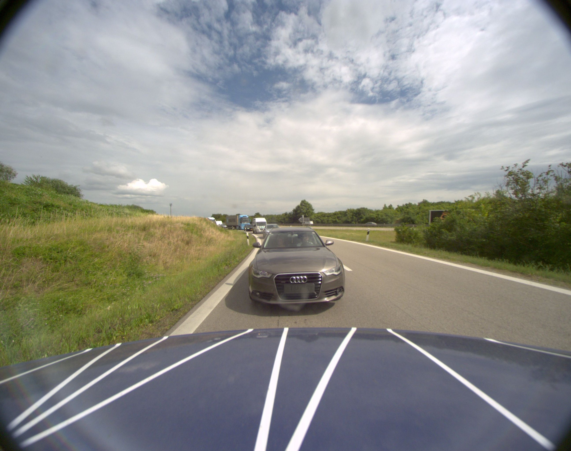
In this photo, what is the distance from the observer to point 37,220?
38.1 ft

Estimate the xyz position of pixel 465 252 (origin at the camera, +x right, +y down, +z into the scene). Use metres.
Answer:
(11.30, 1.58, 12.68)

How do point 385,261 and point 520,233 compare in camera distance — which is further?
point 520,233

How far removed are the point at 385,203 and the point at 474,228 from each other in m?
67.0

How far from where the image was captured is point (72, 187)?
58.7m

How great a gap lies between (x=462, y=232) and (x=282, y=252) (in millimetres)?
13720

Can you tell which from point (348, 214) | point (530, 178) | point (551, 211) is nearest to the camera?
point (551, 211)

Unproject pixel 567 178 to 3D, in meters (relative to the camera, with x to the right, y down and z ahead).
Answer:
(11.50, -2.02, 8.21)

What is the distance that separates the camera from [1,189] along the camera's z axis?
16238 mm

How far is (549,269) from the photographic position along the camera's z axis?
28.6 ft

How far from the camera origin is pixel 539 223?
8874mm

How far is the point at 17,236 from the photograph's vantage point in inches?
254

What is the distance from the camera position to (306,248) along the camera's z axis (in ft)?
18.6

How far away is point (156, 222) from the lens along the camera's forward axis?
1542cm

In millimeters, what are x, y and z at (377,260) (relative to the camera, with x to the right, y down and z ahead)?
(3931, 1407, 8695)

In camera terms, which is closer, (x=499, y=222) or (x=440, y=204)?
(x=499, y=222)

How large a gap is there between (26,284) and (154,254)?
5.15 m

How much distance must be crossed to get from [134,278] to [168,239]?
6.47m

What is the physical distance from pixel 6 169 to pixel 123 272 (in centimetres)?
6978

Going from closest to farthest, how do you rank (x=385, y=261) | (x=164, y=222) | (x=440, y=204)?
1. (x=385, y=261)
2. (x=164, y=222)
3. (x=440, y=204)

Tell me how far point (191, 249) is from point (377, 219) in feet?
214

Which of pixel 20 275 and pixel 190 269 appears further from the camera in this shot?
pixel 190 269

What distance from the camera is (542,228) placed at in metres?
9.12
